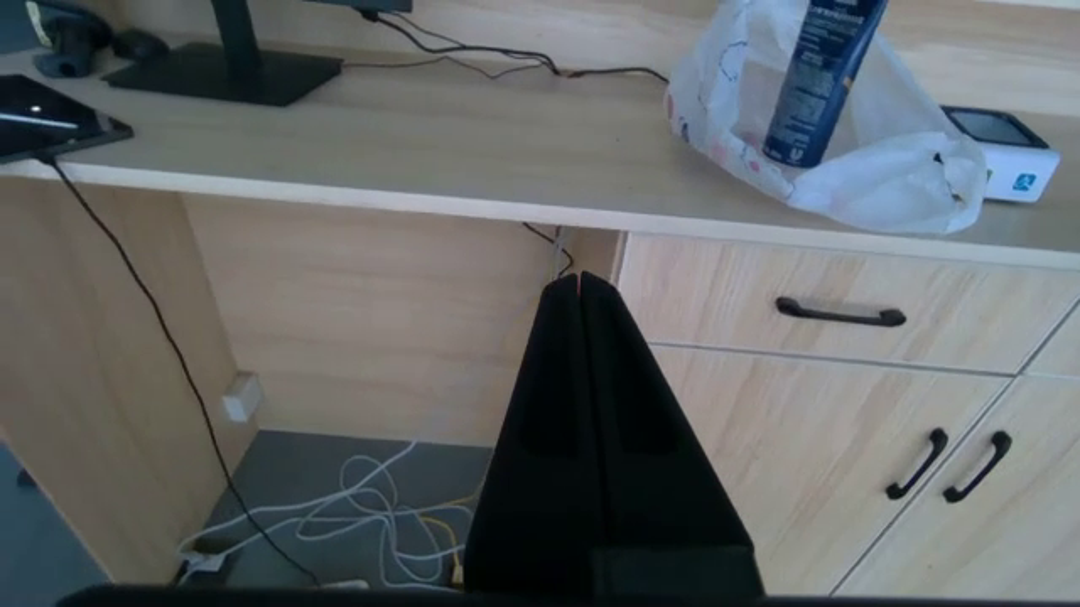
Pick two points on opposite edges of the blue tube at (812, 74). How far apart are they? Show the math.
Physical span ≈ 6.1 cm
Endpoints: (788, 66), (851, 87)
Apparent span = √((851 − 788)² + (87 − 66)²) = 66 px
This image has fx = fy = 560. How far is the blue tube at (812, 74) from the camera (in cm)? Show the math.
Distance = focal length × physical span / apparent span = 560 × 6.1 / 66 = 51.8 cm
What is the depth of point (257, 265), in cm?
109.1
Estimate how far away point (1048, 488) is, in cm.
72.6
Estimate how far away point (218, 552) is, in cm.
116.0
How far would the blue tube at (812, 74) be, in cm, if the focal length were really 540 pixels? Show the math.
Distance = focal length × physical span / apparent span = 540 × 6.1 / 66 = 49.9 cm
